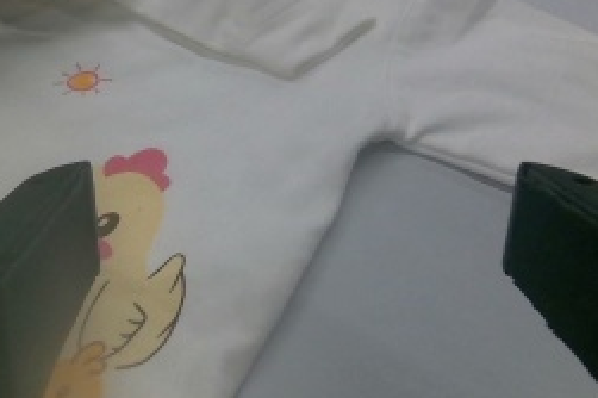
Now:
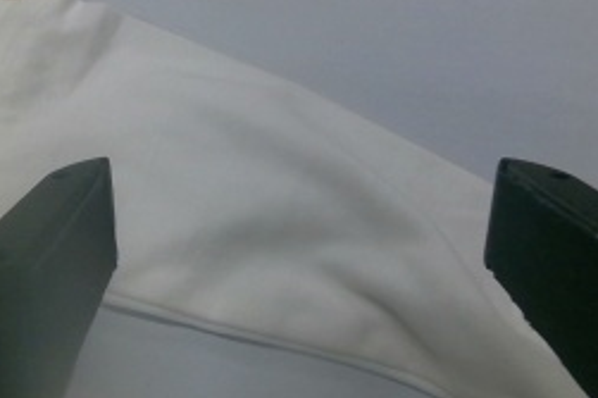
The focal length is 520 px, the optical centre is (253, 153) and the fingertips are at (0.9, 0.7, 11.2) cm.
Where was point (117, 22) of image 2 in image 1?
out of view
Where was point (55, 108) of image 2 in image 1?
[445, 51]
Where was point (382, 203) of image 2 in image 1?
out of view
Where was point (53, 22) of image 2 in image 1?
out of view
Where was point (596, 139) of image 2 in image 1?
out of view
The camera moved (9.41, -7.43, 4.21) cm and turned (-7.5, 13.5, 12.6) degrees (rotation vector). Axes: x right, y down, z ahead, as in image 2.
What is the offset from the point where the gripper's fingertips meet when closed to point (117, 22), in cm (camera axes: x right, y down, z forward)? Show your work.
Match in image 1: out of view, so can't triangulate
Depth by eye ≈ 22.2 cm
Right of the camera = (x − centre x) × depth ÷ focal length = (117 − 253) × 22.2 ÷ 520 = -5.8 cm
Down from the camera = (y − centre y) × depth ÷ focal length = (22 − 153) × 22.2 ÷ 520 = -5.6 cm
Offset = (right, down, depth) − fingertips = (-5.8, -5.6, 22.2) − (0.9, 0.7, 11.2) = (-6.7, -6.3, 11.0) cm
Would the fingertips close on that exact spot? no
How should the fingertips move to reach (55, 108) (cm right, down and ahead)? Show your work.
Match in image 1: (445, 51)
Lens distortion: small
Without the rotation = (445, 51) rotated by (7.5, -13.5, -12.6) degrees = (287, -41)
Parallax in x = 287 − 55 = 232 px
Pixels from centre = 287 − 253 = 34 px
Depth = (focal length × move right − pixels from centre × move ahead) ÷ parallax = (520 × 9.41 − 34 × 4.21) ÷ 232 = (4893.2 − 143.14) ÷ 232 = 4750.06 ÷ 232 = 20.5 cm
Right of the camera = (x − centre x) × depth ÷ focal length = (55 − 253) × 20.5 ÷ 520 = -7.8 cm
Down from the camera = (y − centre y) × depth ÷ focal length = (108 − 153) × 20.5 ÷ 520 = -1.8 cm
Offset = (right, down, depth) − fingertips = (-7.8, -1.8, 20.5) − (0.9, 0.7, 11.2) = (-8.7, -2.5, 9.3) cm
Would the fingertips close on that exact spot? no
